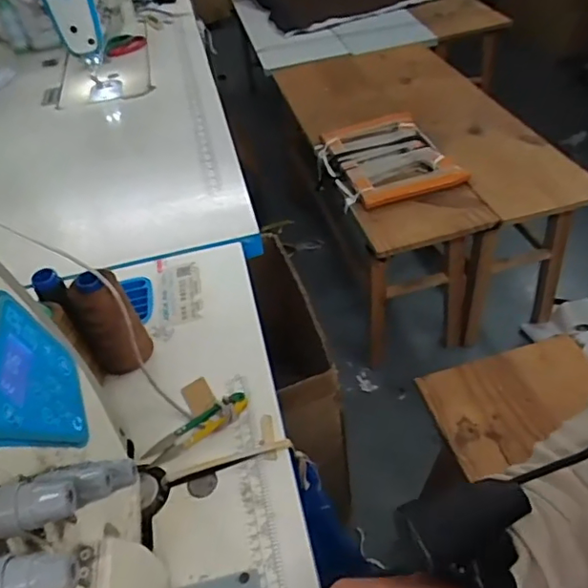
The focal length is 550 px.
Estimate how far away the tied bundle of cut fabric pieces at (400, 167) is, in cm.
130.0
